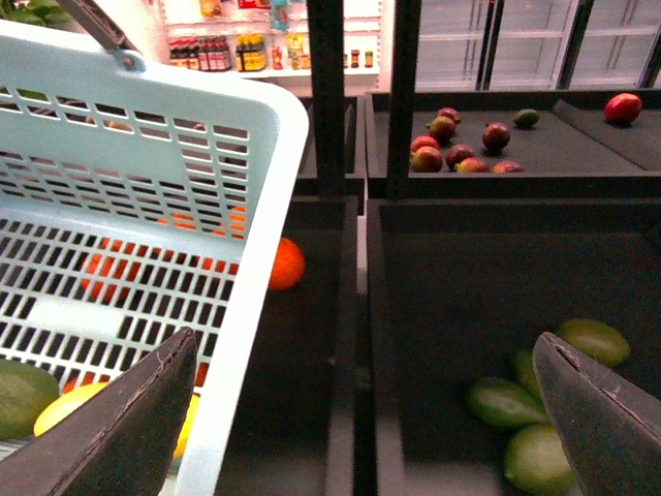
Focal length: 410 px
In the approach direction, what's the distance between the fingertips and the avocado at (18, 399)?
14.4 centimeters
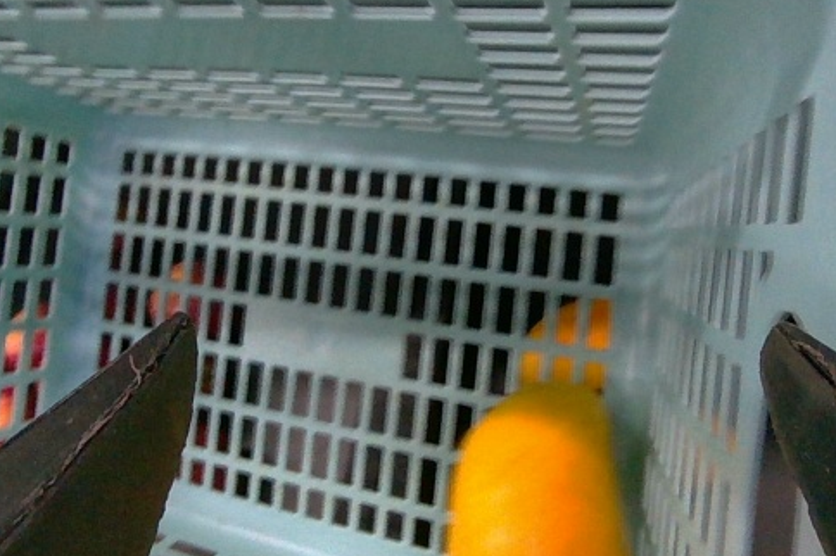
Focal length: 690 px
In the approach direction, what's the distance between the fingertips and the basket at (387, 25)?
11.8 centimeters
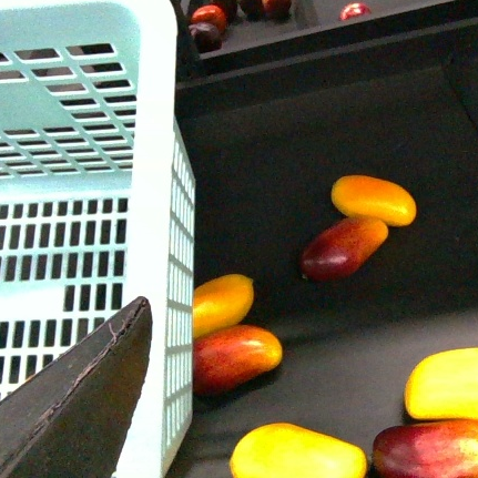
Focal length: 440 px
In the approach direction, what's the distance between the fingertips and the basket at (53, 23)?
17.1 centimeters
